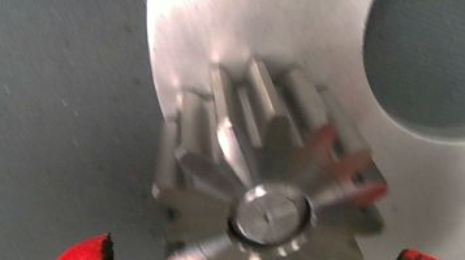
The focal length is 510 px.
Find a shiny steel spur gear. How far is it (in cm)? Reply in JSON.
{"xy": [270, 182], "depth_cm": 9.1}
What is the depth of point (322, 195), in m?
0.092
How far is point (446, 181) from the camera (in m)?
0.126
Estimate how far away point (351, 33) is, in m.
0.107
